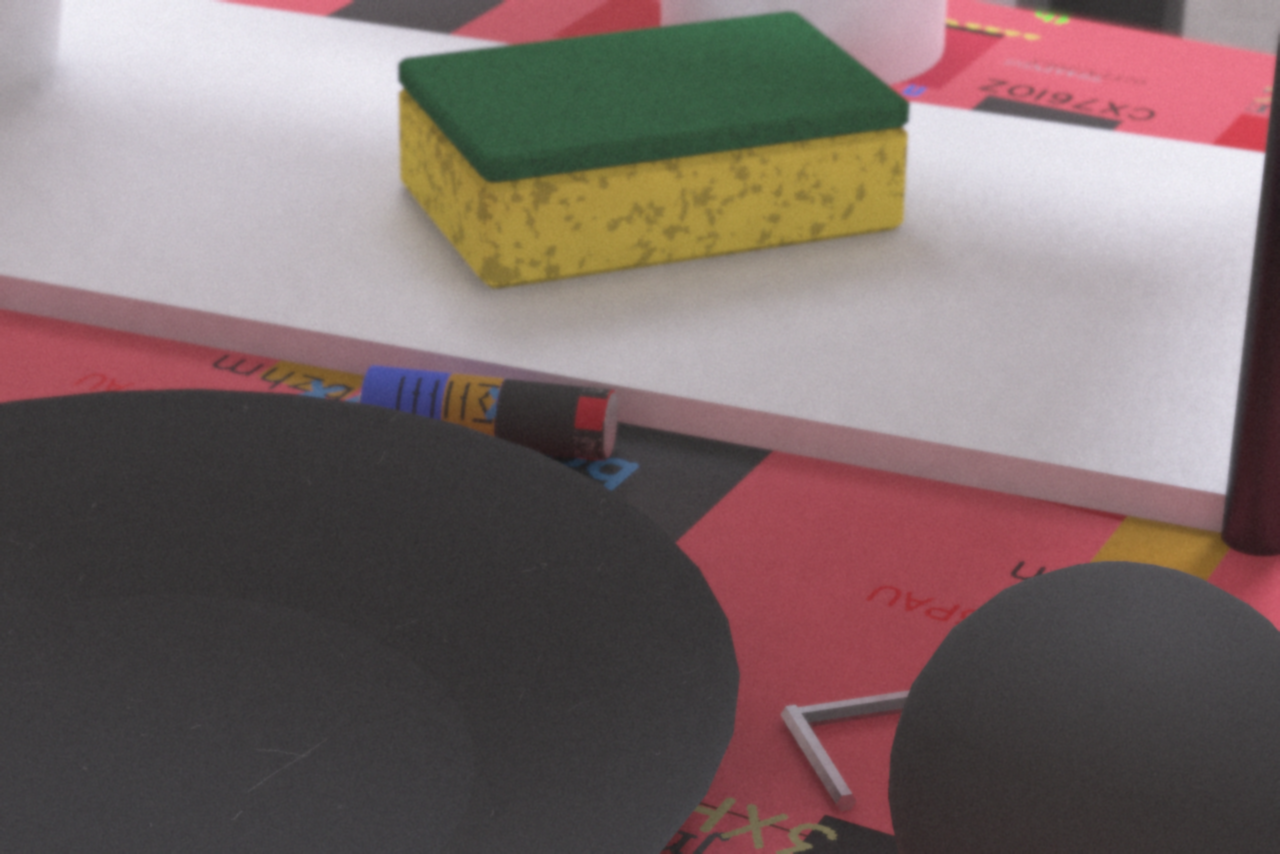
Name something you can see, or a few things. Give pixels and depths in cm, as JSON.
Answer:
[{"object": "battery", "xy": [504, 408], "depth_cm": 60.8}]

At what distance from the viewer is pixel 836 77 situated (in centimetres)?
69.4

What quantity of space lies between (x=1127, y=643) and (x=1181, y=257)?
27.0 centimetres

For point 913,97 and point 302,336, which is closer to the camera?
point 302,336

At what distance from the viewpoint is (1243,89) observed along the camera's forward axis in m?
0.80

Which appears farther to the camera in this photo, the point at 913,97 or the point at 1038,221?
the point at 913,97

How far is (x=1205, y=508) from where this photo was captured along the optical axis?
59.0cm

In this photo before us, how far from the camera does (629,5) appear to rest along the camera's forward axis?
852 millimetres

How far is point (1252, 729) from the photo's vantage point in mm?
425

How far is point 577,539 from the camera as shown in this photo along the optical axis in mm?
545

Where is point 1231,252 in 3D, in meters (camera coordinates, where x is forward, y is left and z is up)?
(0.688, -0.132, 0.039)

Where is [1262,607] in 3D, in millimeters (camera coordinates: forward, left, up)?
(566, -114, -33)

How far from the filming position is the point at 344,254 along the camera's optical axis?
680mm

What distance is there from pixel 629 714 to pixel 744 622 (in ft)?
0.20

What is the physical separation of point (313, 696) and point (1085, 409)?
178 millimetres

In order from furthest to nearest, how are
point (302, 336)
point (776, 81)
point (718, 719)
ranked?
point (776, 81) → point (302, 336) → point (718, 719)

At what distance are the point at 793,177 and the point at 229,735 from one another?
0.22m

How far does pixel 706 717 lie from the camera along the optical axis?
1.600 ft
